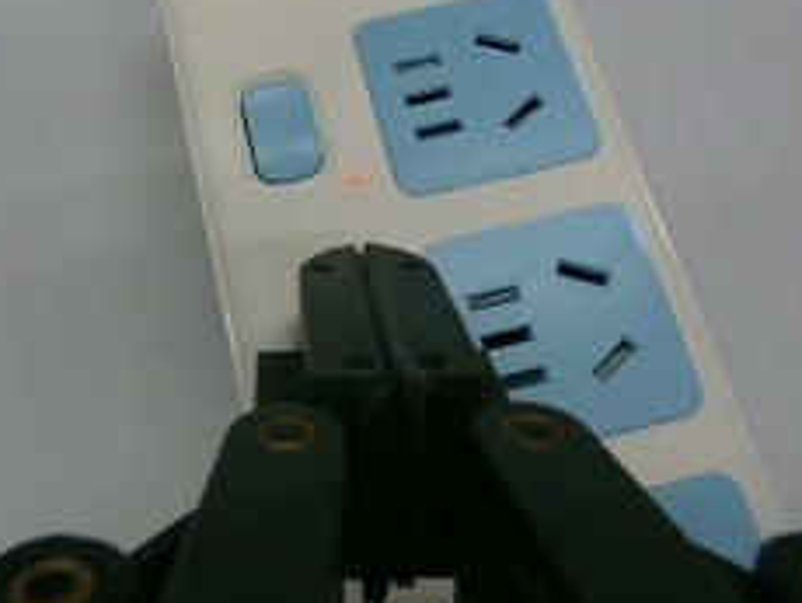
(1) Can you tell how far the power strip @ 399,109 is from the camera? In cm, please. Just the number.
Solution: 12
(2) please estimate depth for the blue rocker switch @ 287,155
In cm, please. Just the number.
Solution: 12
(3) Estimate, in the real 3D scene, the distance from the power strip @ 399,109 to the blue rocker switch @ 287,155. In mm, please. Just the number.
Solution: 20
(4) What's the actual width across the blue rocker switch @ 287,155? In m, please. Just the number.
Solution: 0.01
